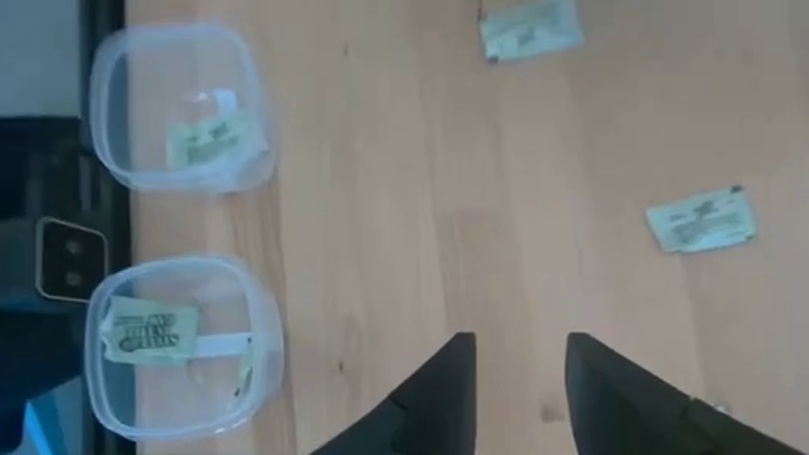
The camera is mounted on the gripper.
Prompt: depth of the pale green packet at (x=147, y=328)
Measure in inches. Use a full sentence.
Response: From the lens, the pale green packet at (x=147, y=328) is about 10 inches away.

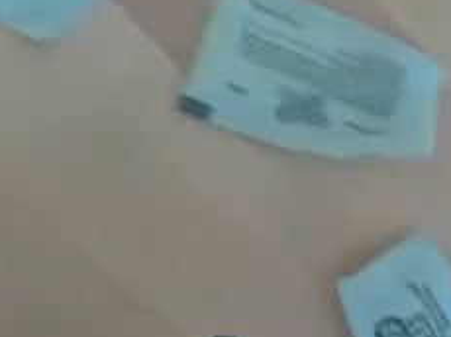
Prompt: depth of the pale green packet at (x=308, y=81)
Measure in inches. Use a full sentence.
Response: From the lens, the pale green packet at (x=308, y=81) is about 6 inches away.

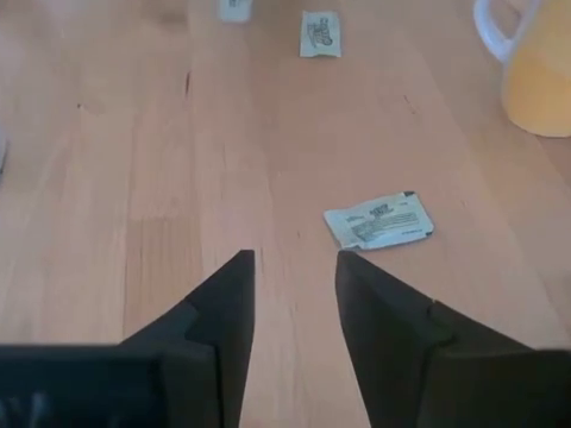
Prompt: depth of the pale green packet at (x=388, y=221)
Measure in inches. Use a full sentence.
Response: From the lens, the pale green packet at (x=388, y=221) is about 9 inches away.

